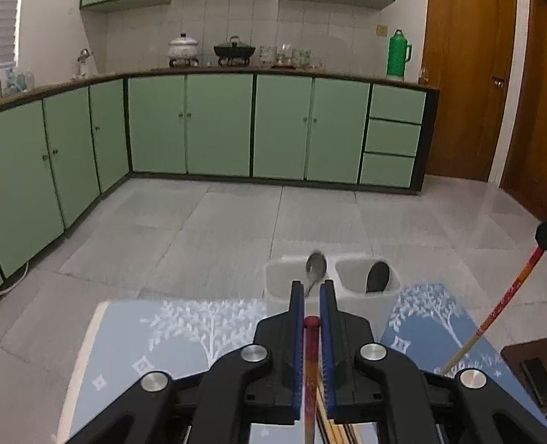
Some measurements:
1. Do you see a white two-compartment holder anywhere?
Yes.
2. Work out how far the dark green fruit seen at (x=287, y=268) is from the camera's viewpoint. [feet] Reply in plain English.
I don't see any dark green fruit in this image.
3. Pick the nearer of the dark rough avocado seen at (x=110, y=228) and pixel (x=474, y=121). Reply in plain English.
There isn't a dark rough avocado in this view.
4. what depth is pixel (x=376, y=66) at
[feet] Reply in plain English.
The depth is 7.4 feet.
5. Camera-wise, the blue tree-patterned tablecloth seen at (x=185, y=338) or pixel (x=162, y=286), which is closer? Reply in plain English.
The blue tree-patterned tablecloth seen at (x=185, y=338) sits closer.
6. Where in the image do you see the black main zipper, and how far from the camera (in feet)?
This photo doesn't show any black main zipper.
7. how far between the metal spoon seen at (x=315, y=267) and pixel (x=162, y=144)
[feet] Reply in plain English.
I get 6.8 feet.
